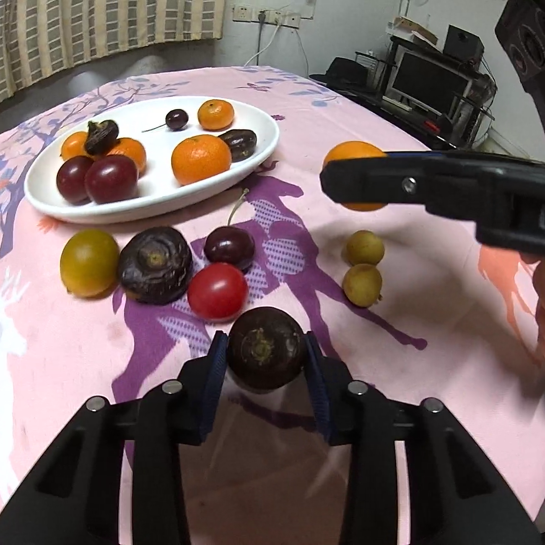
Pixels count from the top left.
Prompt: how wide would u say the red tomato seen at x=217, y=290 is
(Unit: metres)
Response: Maybe 0.029 metres.

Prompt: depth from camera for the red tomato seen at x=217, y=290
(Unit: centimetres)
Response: Roughly 11.9 centimetres.

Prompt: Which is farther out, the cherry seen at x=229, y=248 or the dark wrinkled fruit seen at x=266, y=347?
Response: The cherry is the more distant one.

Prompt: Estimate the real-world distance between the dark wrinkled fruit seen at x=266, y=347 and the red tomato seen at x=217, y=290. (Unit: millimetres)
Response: About 36 millimetres, straight-line.

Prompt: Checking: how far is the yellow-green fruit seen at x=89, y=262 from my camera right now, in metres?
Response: 0.117 metres, roughly.

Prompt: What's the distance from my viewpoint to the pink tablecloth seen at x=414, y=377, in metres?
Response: Maybe 0.122 metres.

